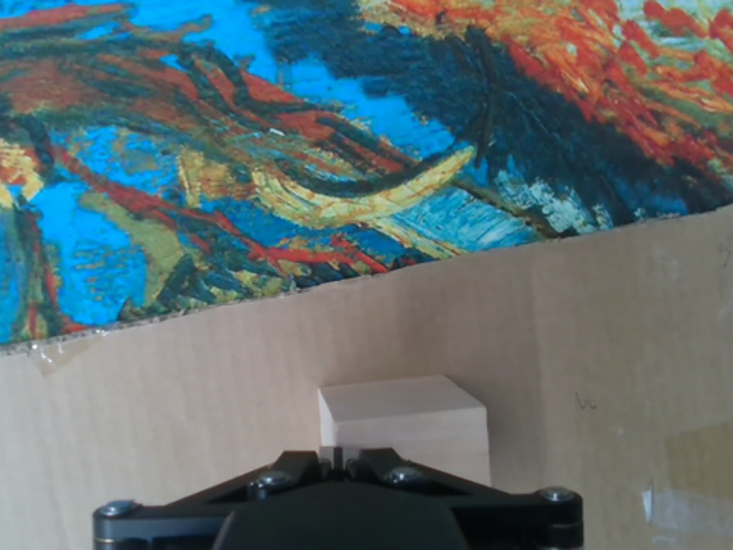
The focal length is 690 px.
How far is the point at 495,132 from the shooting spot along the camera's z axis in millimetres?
326

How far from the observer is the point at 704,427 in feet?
1.147

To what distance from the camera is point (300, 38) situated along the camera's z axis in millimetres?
306

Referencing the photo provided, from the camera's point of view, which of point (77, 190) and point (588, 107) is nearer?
point (77, 190)

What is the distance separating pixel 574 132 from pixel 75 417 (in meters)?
0.262

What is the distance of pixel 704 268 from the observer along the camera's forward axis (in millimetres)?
345

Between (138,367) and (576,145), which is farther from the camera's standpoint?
(576,145)

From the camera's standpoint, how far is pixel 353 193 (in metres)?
0.315

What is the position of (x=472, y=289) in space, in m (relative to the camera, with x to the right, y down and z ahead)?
(0.050, 0.007, 0.324)

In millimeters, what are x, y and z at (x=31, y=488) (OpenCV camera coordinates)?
(-143, 91, 293)

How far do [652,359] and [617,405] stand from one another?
0.093 feet

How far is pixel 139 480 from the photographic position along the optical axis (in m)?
0.300

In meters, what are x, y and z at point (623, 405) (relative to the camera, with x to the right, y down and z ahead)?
(0.125, 0.063, 0.340)

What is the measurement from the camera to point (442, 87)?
0.319m

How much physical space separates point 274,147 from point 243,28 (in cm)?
5.3

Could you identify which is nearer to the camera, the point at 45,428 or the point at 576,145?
the point at 45,428

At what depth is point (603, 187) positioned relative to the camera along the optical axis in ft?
1.106

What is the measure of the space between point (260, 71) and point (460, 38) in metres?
0.094

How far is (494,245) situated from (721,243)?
11.6 cm

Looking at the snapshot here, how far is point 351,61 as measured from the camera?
0.311 meters

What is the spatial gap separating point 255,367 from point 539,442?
140 mm
